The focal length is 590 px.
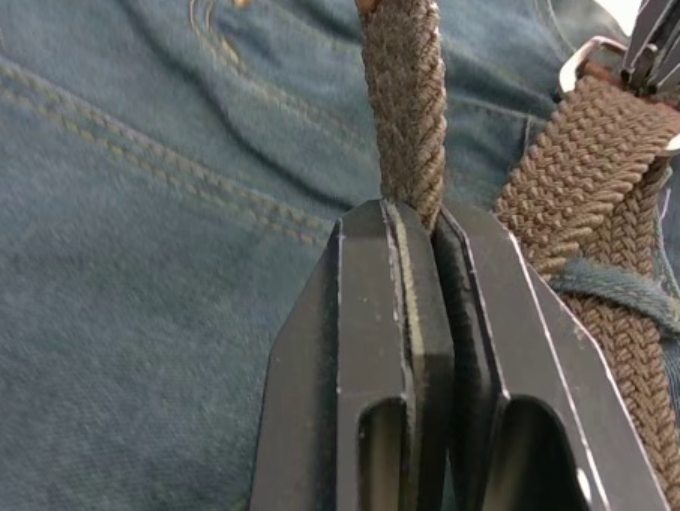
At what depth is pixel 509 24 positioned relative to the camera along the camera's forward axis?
1.024ft

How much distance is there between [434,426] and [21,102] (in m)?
0.17

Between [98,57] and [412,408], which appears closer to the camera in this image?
[412,408]

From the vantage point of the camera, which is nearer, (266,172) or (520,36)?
(266,172)

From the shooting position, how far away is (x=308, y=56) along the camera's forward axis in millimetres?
240

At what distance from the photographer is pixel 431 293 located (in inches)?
2.70

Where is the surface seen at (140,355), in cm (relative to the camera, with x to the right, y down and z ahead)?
(-5.0, 2.5, 15.1)

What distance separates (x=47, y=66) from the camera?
0.18 m

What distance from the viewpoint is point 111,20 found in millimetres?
204

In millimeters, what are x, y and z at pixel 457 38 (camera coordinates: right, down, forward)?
(59, -110, 290)

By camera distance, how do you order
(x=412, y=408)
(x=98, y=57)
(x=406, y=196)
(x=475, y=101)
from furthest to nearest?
(x=475, y=101) > (x=98, y=57) > (x=406, y=196) > (x=412, y=408)

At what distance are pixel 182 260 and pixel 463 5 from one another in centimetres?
22.9

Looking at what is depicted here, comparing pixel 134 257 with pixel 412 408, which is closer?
pixel 412 408

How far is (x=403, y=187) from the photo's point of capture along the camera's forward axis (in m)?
0.09

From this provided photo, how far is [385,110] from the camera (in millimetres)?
96

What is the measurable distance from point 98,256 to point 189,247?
0.02m

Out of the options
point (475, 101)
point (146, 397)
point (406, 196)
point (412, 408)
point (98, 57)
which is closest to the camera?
point (412, 408)

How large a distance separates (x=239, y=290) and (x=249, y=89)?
0.261 ft

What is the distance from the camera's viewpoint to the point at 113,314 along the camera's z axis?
15.3 cm

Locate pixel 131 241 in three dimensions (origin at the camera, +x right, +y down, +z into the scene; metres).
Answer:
(-0.057, -0.004, 0.165)

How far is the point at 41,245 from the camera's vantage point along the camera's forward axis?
15.5cm

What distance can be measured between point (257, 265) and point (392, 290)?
114mm
